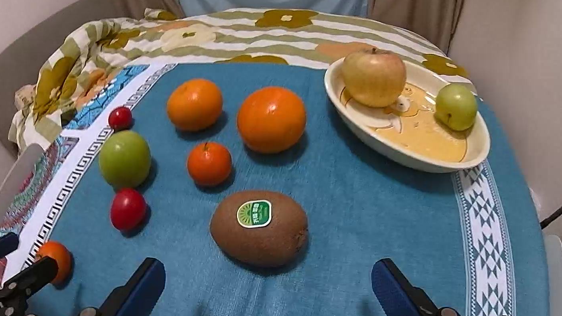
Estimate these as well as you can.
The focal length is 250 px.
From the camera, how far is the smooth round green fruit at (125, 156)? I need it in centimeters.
18 centimeters
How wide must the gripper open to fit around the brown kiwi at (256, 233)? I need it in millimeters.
62 millimeters
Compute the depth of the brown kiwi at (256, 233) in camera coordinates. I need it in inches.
5 inches
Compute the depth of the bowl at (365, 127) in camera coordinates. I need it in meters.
0.18 meters
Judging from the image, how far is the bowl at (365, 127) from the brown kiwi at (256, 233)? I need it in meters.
0.12 meters
